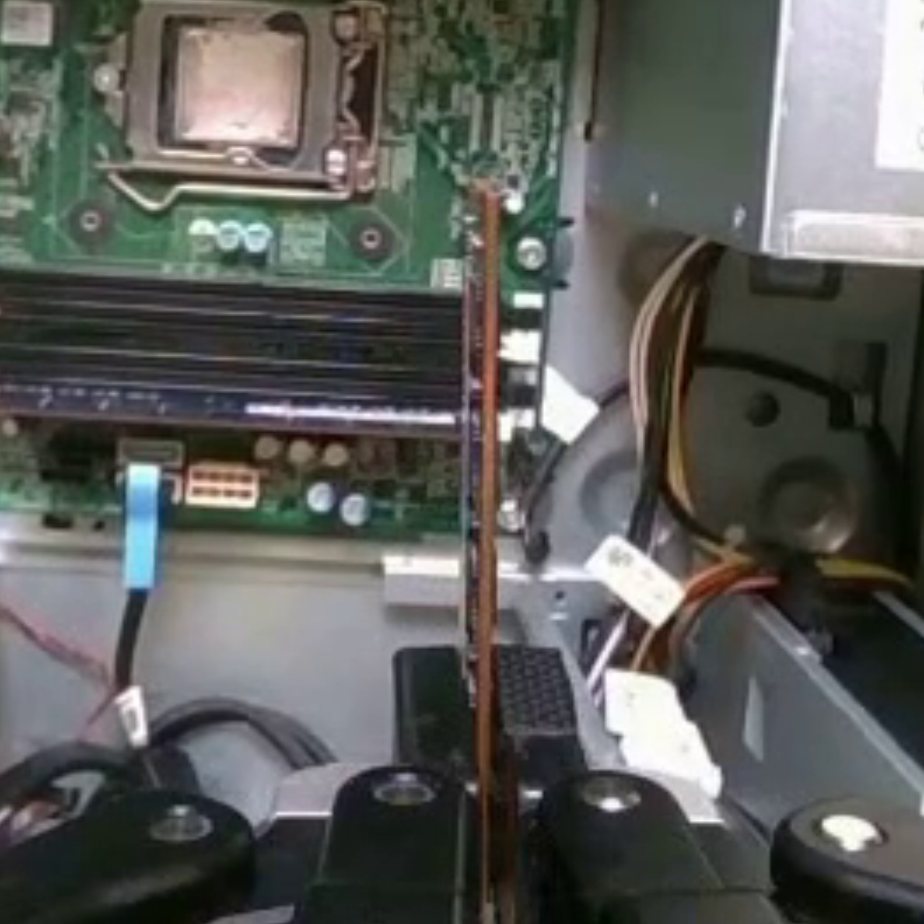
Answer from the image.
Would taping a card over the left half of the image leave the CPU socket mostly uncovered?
No.

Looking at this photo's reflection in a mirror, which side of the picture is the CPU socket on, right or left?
Right.

